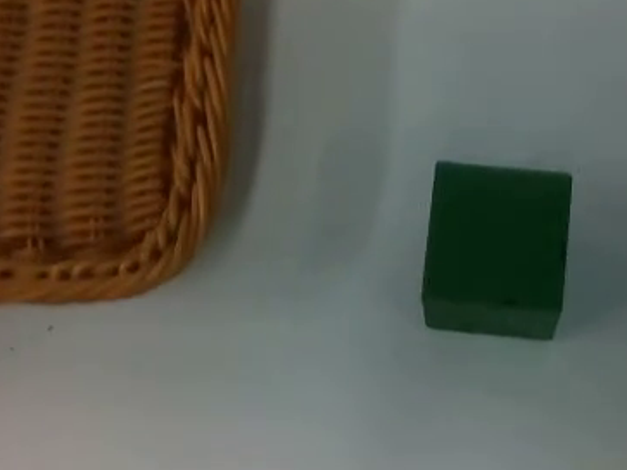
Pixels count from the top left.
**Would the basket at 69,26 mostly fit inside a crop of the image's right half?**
no

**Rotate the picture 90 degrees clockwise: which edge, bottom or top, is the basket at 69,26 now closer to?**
top

